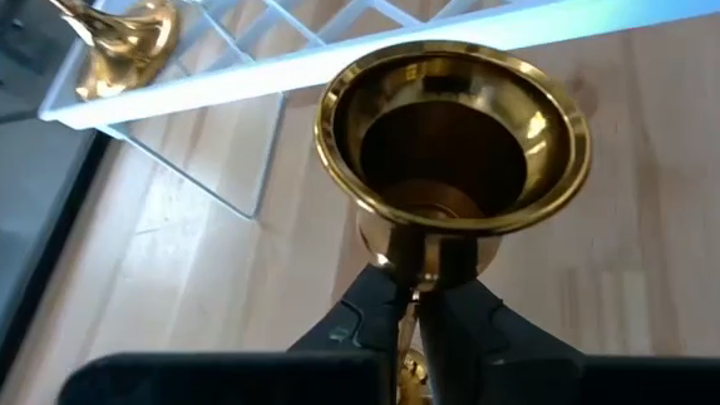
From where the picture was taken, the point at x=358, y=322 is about 6.7 cm away.
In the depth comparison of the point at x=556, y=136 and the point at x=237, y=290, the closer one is the point at x=556, y=136.
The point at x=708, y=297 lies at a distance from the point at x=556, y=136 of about 17.8 cm.
